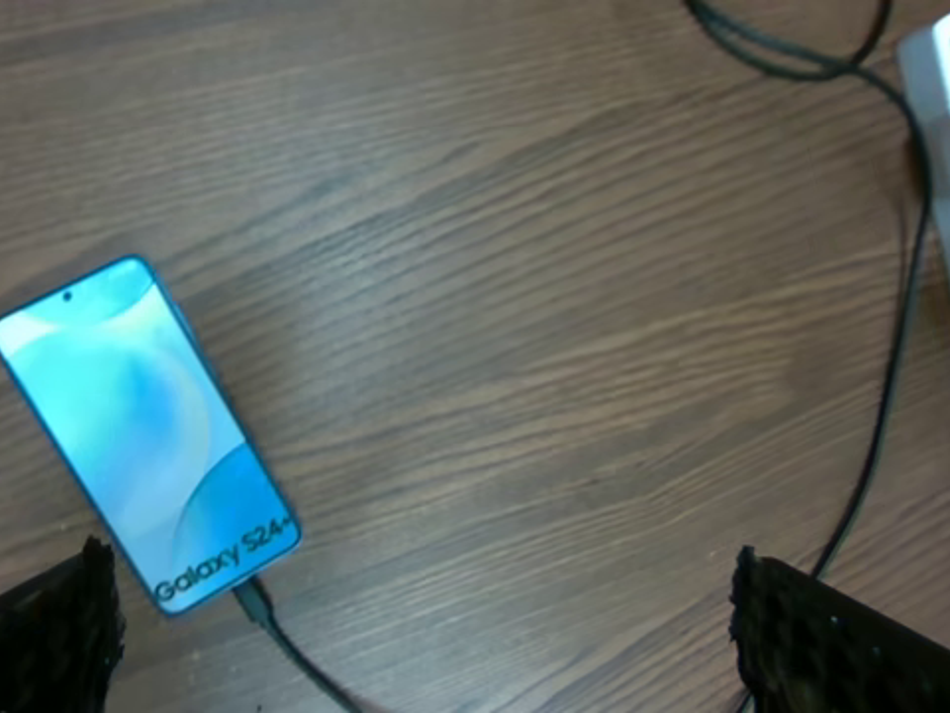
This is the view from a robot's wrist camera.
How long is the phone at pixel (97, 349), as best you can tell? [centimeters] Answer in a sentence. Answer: The true length of the phone at pixel (97, 349), not its pixel size, is 15.8 cm.
